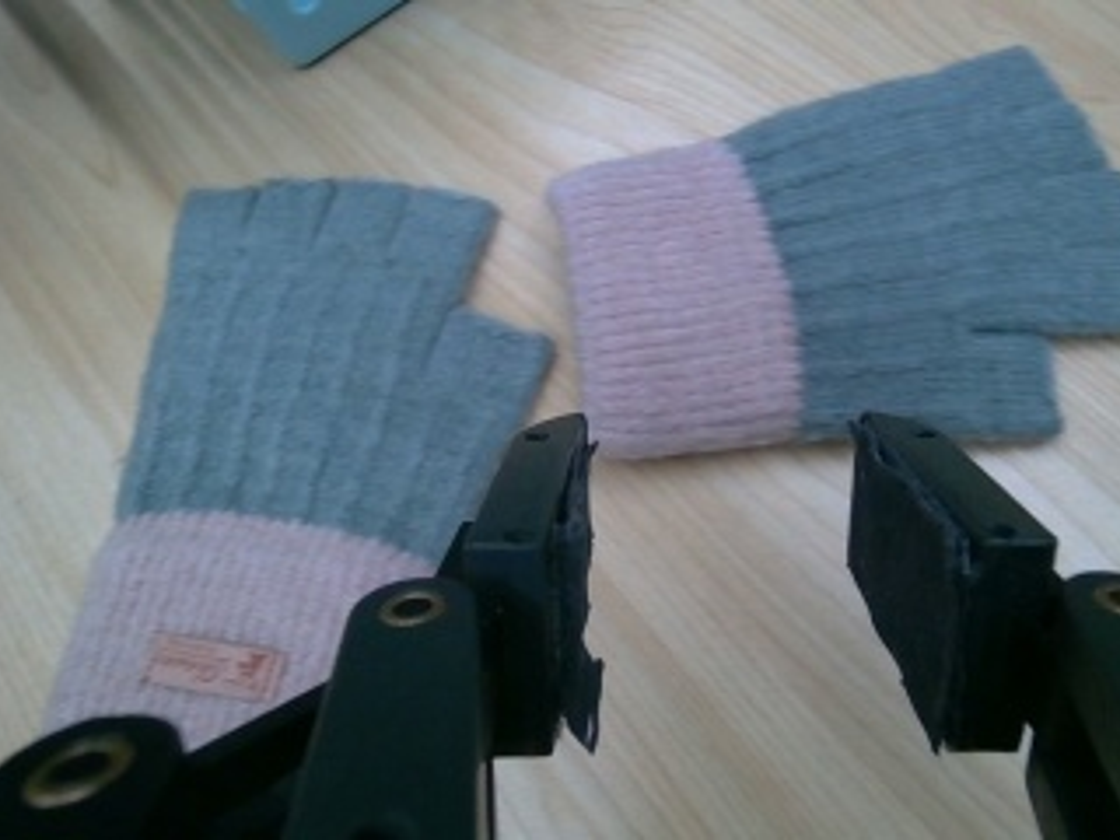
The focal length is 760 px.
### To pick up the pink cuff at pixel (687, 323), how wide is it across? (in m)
0.051

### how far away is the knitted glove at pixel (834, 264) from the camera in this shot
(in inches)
7.5

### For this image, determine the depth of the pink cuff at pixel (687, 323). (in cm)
18.3

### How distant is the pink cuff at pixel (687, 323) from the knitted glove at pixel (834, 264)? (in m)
0.041

